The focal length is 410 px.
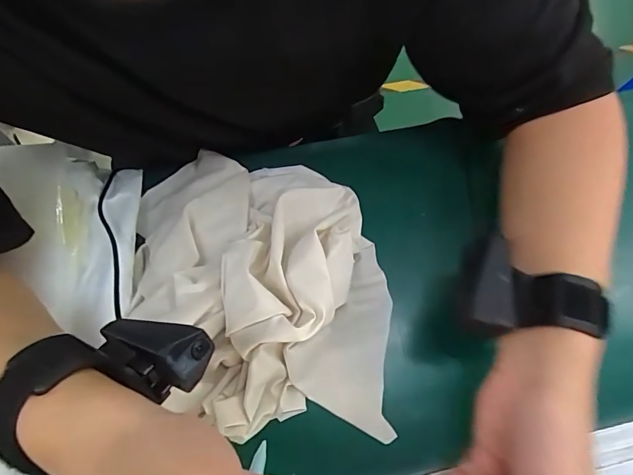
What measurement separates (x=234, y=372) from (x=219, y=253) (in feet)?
0.304

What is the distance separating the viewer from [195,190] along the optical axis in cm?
36.2

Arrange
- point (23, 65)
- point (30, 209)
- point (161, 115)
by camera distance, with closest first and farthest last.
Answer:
point (23, 65) → point (161, 115) → point (30, 209)

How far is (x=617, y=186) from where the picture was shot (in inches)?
10.64

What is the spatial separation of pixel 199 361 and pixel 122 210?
0.184m

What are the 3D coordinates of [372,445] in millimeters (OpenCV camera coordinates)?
(45, 165, 323)

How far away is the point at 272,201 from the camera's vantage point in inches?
14.05

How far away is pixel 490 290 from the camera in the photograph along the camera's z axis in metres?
0.250

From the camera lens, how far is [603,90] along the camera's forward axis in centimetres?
28.2

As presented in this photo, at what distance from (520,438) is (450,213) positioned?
186 millimetres

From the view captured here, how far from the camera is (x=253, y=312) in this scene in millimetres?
276

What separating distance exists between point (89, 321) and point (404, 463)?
0.268m

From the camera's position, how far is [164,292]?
0.317 meters

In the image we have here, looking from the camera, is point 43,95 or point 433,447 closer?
point 43,95

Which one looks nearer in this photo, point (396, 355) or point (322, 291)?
point (322, 291)

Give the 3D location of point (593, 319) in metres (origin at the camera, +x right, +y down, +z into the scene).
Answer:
(0.162, 0.048, 0.232)

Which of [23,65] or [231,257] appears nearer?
[23,65]

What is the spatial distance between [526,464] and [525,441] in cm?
1.2

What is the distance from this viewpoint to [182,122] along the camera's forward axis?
30.8 centimetres

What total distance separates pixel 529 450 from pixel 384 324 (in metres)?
0.140

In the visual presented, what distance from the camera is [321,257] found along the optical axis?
29.5cm

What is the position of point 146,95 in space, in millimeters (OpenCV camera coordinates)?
(-109, -91, 268)

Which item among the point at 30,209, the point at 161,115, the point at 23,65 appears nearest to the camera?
the point at 23,65
